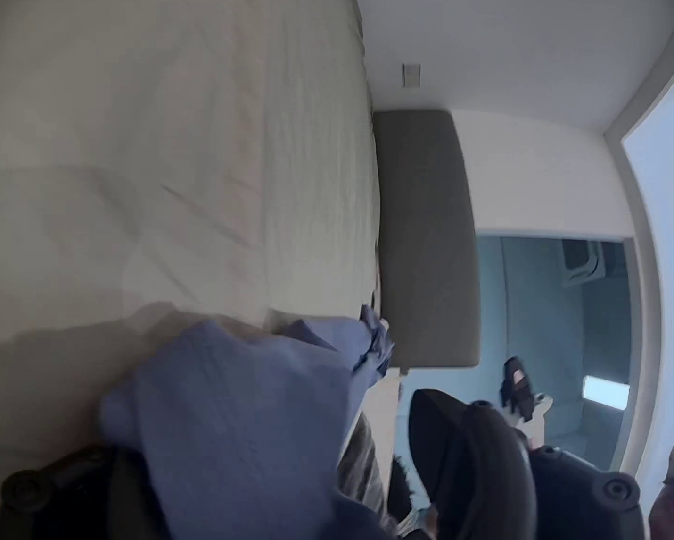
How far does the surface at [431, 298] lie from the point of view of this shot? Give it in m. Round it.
1.2
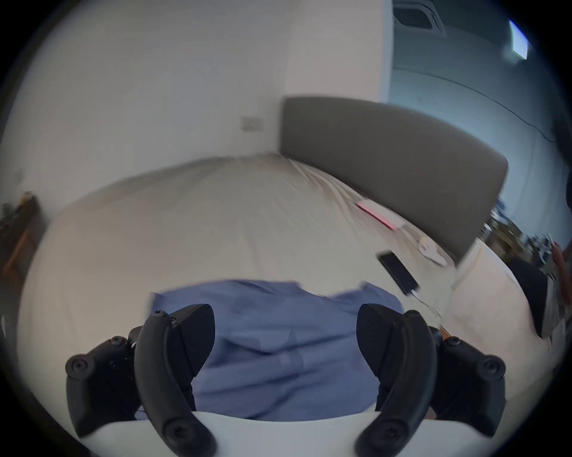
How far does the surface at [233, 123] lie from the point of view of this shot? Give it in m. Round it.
1.1
